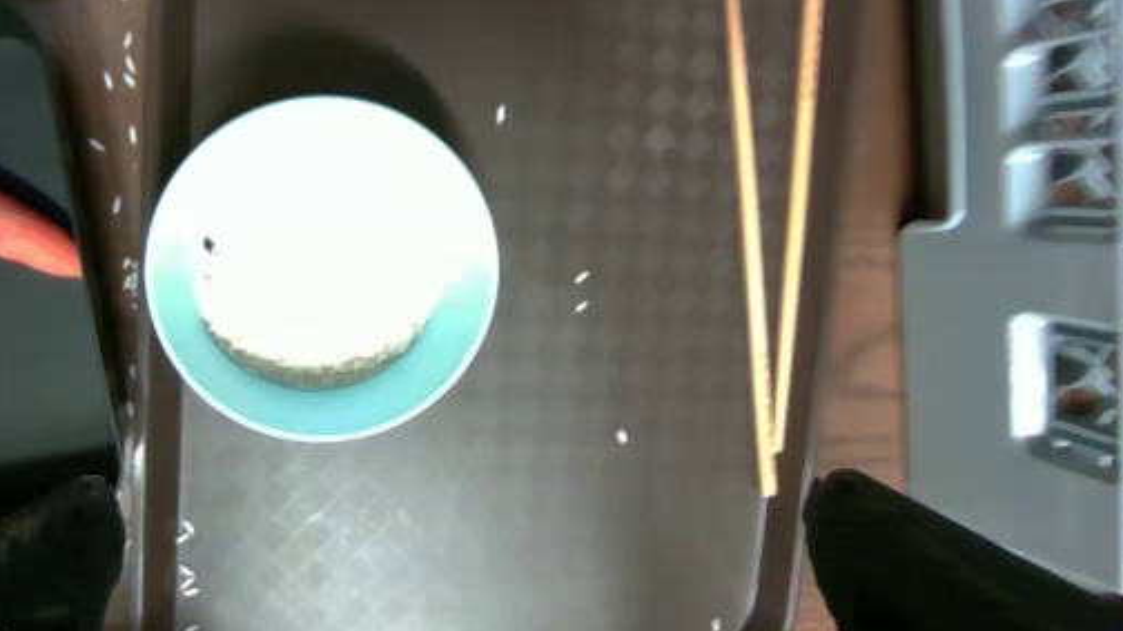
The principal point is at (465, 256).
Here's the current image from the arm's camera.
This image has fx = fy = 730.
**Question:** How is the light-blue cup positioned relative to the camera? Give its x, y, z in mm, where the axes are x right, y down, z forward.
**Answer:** (-49, 59, 271)

